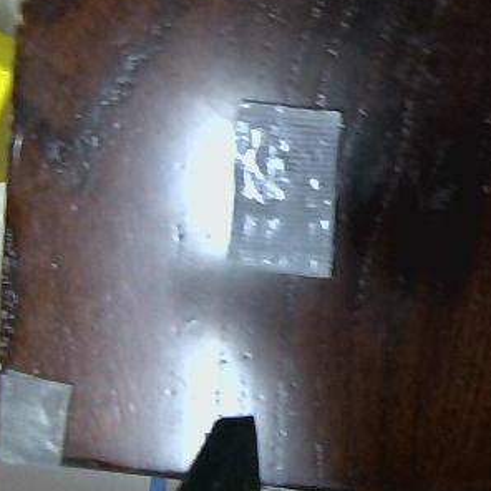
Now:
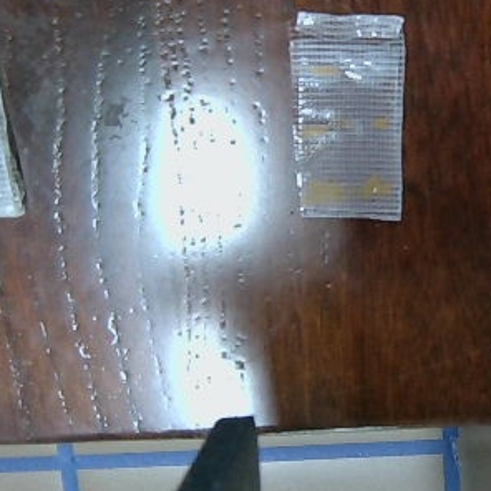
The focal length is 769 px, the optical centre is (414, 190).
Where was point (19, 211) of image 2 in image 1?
[326, 273]
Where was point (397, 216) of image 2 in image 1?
out of view
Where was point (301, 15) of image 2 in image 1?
out of view
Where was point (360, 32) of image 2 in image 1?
out of view
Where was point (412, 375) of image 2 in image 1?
out of view
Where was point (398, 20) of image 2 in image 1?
out of view
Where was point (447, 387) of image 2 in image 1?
out of view
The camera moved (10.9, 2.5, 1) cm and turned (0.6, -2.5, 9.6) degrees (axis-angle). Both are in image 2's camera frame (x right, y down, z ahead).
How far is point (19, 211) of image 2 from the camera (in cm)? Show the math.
Same point in image 1: (326, 273)
Lens distortion: small
Without the rotation = (326, 273) rotated by (-0.6, 2.5, -9.6) degrees = (375, 291)
Shift in x = 375 − 19 = 356 px
Pixels from centre = 375 − 414 = -39 px
Depth = (focal length × move right − pixels from centre × move ahead) / shift = (769 × 10.9 − (-39) × 1) / 356 = (8382.1 − (-39)) / 356 = 8421.1 / 356 = 23.7 cm
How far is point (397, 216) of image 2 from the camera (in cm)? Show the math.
Same point in image 1: out of view, so can't triangulate
Depth by eye ≈ 23.7 cm
